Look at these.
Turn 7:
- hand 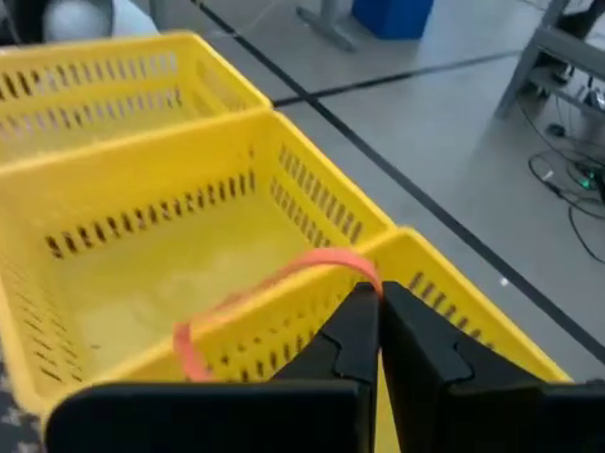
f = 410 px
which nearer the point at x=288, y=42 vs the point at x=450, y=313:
point at x=450, y=313
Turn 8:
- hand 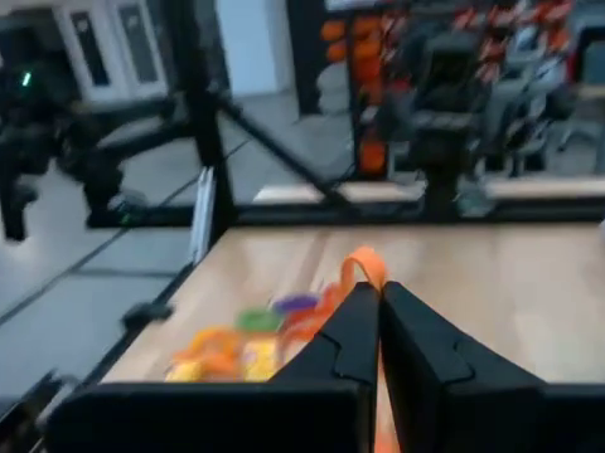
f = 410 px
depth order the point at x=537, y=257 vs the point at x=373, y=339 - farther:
point at x=537, y=257
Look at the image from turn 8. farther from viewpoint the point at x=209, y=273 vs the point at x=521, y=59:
point at x=521, y=59
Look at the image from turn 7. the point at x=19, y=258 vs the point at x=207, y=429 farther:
point at x=19, y=258
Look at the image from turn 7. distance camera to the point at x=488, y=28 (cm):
353
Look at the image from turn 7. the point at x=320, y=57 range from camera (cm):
270
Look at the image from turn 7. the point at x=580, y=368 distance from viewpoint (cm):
131
